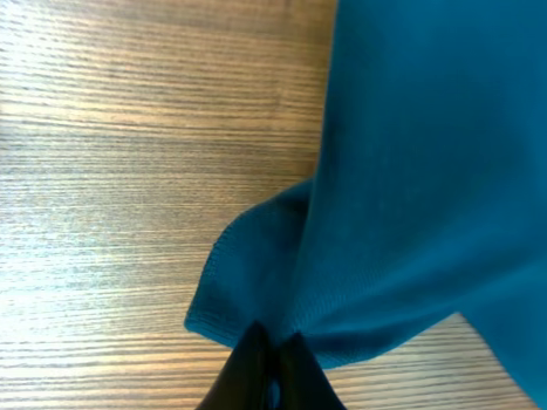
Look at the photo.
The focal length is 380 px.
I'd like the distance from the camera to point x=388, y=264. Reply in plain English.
Maybe 217 mm.
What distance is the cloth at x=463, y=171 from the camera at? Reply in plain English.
Close to 218 mm.
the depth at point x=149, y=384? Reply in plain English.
Maybe 240 mm.
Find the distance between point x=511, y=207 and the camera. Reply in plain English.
It's about 232 mm away.
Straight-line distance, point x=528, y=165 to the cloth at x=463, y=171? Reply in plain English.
approx 44 mm
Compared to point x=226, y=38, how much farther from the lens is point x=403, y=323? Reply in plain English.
That's about 70 mm.
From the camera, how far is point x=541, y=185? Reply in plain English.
The camera is 231 mm from point x=541, y=185.
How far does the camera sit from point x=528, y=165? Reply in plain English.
Around 224 mm.
